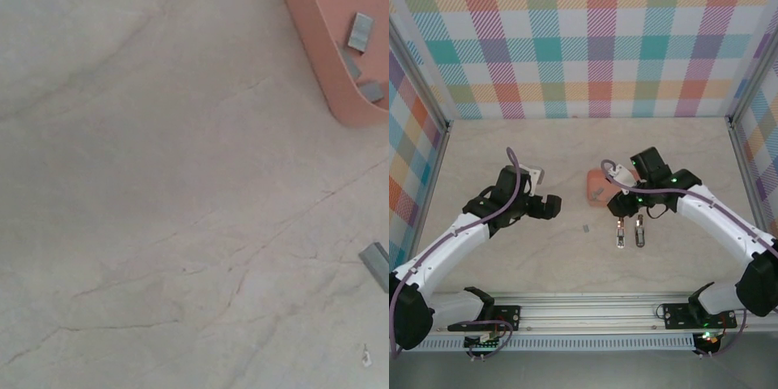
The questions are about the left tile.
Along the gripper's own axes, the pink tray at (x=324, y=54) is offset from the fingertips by 6.6 cm right, 1.1 cm up and 19.6 cm forward.
